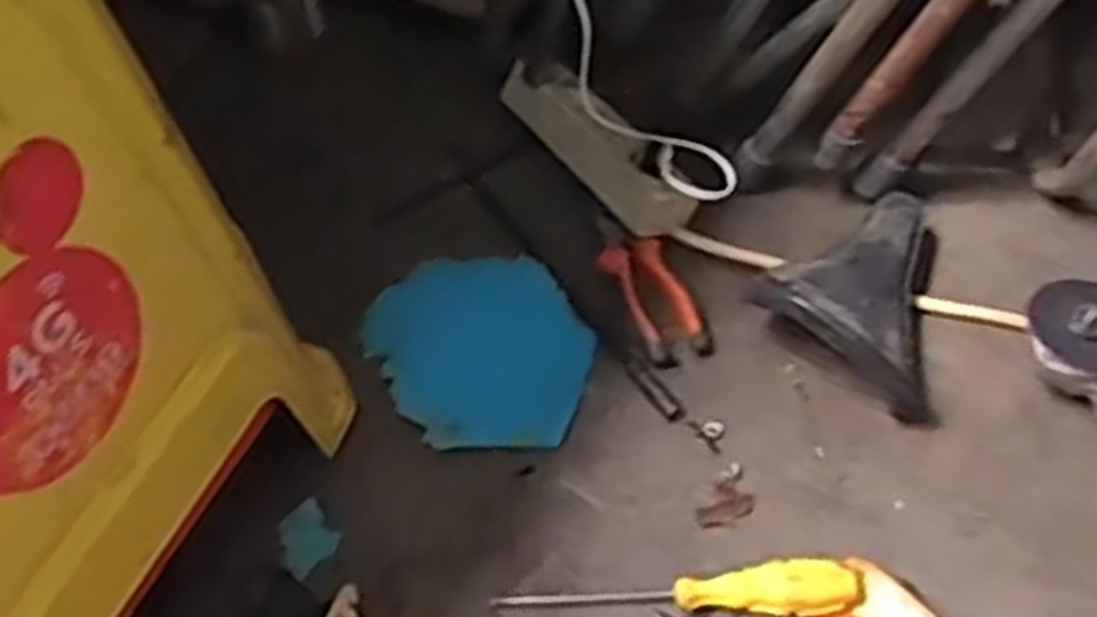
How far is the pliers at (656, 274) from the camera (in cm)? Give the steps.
Edge pixels: (605, 234), (675, 364)
Actual span across the view ≈ 11.1 cm
Apparent span = √((675 - 605)² + (364 - 234)²) = 148 px
Focal length ≈ 1090 px
Depth = focal length × actual span / apparent span = 1090 × 11.1 / 148 = 81.8 cm
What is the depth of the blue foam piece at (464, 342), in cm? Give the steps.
Edge pixels: (360, 339), (597, 339)
Actual span across the view ≈ 17.4 cm
Apparent span = 597 - 360 = 237 px
Depth = focal length × actual span / apparent span = 1090 × 17.4 / 237 = 80.0 cm
